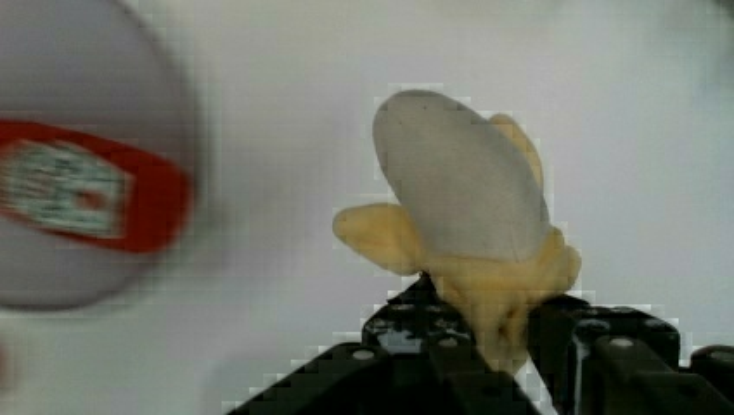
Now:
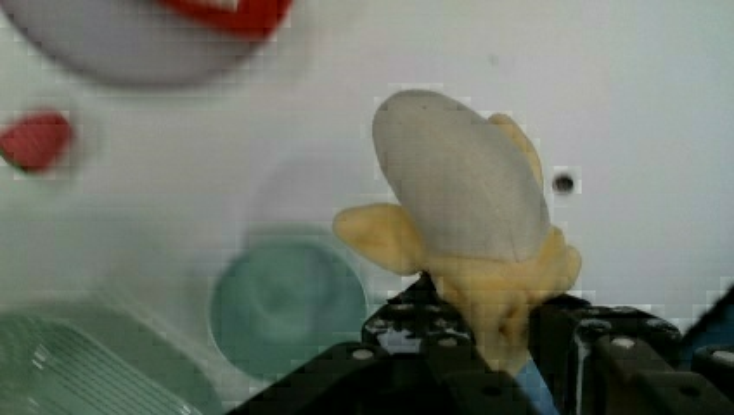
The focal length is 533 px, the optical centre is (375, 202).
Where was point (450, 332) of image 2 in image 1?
on the gripper
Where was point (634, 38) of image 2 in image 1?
out of view
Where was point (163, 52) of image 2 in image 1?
out of view
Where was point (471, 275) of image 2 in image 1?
moved
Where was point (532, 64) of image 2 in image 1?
out of view
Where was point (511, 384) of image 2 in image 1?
on the gripper
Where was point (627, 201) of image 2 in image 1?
out of view
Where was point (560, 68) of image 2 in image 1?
out of view
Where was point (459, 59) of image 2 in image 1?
out of view
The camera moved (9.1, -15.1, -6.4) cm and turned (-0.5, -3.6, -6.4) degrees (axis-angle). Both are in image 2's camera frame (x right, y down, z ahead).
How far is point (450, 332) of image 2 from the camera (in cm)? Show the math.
Match in image 1: it moves with the camera, so can't triangulate
Depth ~ 12.1 cm
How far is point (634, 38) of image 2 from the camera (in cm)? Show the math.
Match in image 1: out of view, so can't triangulate
Depth ~ 46.9 cm
